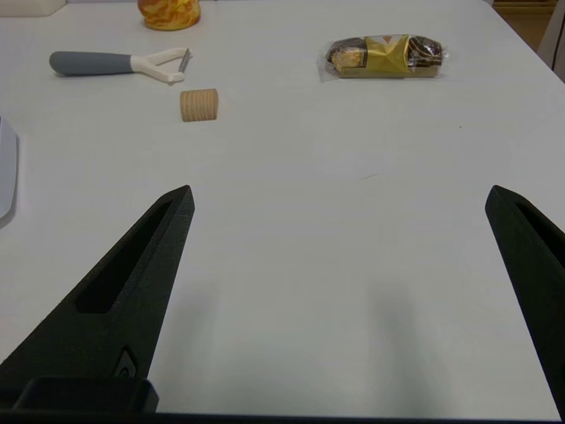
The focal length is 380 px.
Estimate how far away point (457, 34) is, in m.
0.433
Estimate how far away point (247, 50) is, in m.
0.417
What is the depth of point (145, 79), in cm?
37.3
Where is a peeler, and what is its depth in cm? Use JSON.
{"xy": [70, 62], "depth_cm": 36.9}
